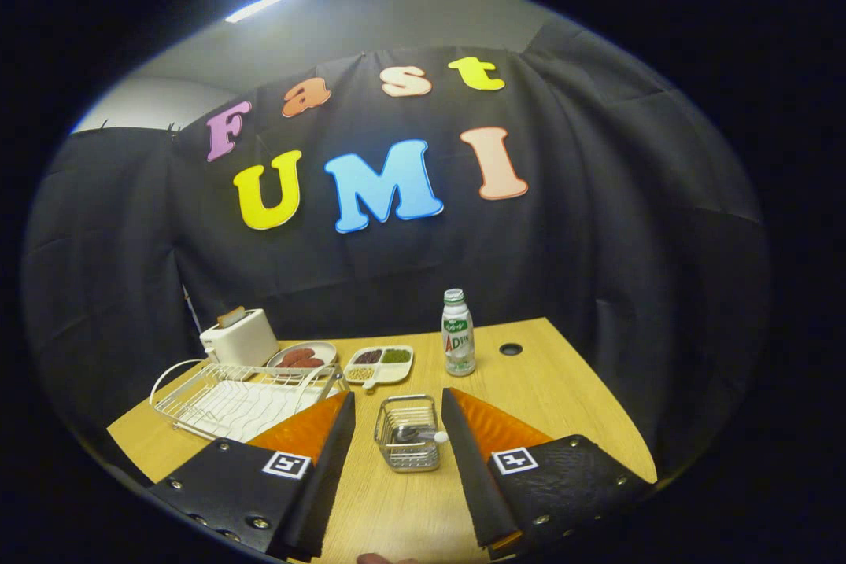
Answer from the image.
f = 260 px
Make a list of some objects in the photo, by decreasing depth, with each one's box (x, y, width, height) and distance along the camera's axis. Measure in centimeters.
yellow letter U: [234, 150, 67, 80]; 78.7 cm
blue letter M: [323, 139, 121, 94]; 71.2 cm
white divided plate: [266, 341, 71, 26]; 68.3 cm
white toaster: [200, 309, 79, 58]; 61.6 cm
white divided plate: [344, 345, 70, 39]; 53.3 cm
white green bottle: [441, 289, 34, 88]; 46.3 cm
white dish rack: [149, 362, 199, 80]; 44.1 cm
metal wire basket: [375, 394, 70, 78]; 32.3 cm

